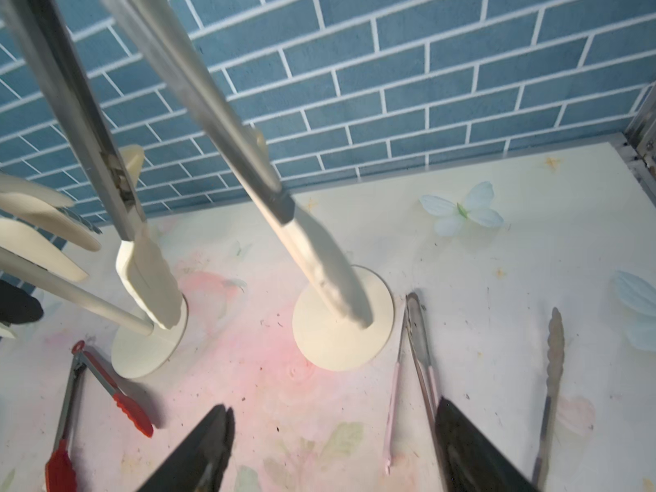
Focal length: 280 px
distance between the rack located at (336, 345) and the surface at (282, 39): 391 mm
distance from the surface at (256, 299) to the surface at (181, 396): 161 mm
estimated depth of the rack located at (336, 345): 360 mm
